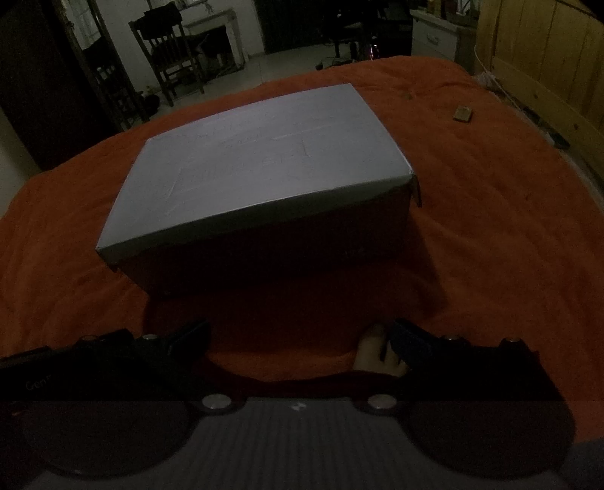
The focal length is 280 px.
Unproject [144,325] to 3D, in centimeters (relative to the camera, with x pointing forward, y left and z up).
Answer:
(22.9, 14.8, -6.1)

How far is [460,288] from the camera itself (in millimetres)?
206

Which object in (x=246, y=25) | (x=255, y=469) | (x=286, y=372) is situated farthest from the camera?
(x=246, y=25)

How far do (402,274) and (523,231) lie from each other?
152 millimetres

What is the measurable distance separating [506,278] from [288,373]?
0.200 metres

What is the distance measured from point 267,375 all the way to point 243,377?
1.8 cm

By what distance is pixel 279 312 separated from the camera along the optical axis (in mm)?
219

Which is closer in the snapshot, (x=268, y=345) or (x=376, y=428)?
(x=376, y=428)

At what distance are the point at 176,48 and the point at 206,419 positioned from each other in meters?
3.882

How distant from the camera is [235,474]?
3.5 centimetres

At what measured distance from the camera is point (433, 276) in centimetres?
21.6

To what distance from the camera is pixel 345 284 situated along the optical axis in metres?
0.224

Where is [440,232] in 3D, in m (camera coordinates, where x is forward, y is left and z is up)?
(0.239, -0.128, 0.026)

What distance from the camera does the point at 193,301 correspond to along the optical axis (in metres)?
0.237

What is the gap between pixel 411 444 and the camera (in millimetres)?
41

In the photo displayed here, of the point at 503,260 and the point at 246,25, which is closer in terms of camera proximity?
the point at 503,260

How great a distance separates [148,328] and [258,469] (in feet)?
0.772

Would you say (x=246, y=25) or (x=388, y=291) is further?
(x=246, y=25)

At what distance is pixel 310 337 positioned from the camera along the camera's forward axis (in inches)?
8.04

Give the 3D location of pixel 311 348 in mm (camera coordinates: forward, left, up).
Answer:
(200, -6, -64)

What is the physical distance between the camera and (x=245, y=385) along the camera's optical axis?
0.190 meters

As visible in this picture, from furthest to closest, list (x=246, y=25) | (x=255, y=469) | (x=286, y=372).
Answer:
1. (x=246, y=25)
2. (x=286, y=372)
3. (x=255, y=469)

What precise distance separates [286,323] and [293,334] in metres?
0.011
